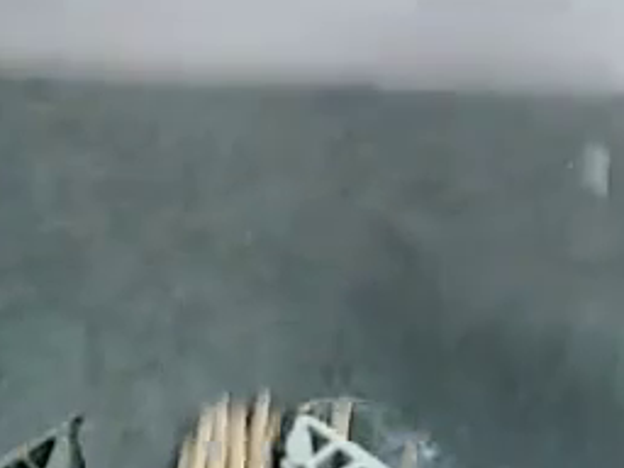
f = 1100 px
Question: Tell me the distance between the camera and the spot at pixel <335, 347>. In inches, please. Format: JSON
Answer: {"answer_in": 14.5}

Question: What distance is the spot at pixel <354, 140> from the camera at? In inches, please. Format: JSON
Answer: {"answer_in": 16.9}

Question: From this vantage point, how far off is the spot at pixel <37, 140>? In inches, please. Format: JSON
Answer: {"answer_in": 16.8}

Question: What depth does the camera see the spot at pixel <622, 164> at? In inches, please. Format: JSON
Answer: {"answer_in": 16.7}

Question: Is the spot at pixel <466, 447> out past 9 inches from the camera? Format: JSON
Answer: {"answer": true}

